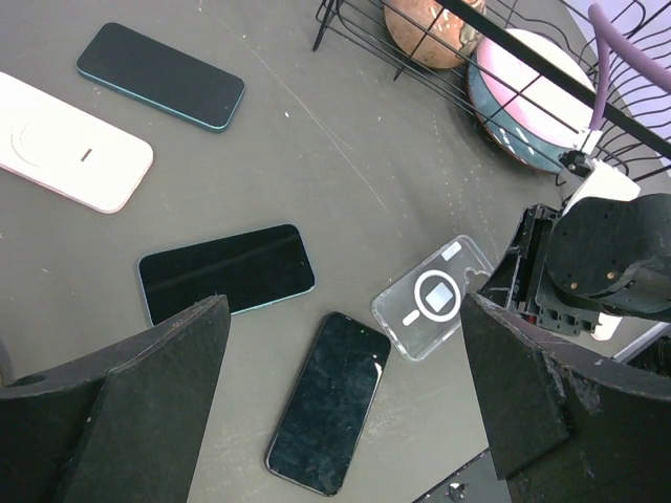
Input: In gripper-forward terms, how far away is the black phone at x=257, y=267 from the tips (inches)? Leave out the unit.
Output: 5.9
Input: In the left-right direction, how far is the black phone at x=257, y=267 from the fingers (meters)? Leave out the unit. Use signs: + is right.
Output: -0.079
